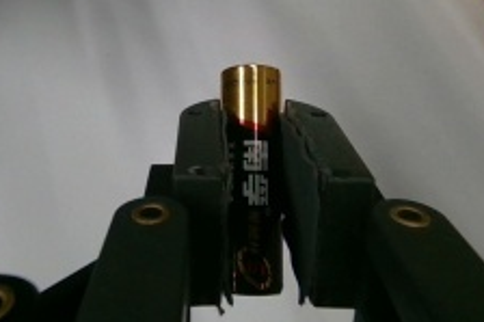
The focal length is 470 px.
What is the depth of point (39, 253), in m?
0.242
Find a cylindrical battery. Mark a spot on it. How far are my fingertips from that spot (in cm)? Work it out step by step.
Where the fingertips would meet: at (242, 131), depth ≈ 11.2 cm
Cylindrical battery: at (251, 81), depth ≈ 9.7 cm
Ahead = object depth − fingertip depth = 9.7 − 11.2 = -1.5 cm
Right of the fingertips ≈ 0.1 cm
Down from the fingertips ≈ -1.1 cm
Straight-line distance = √(ahead² + right² + down²) = √((-1.5)² + 0.1² + (-1.1)²) = 1.9 cm
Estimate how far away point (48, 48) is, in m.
0.297
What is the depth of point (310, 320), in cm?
20.9
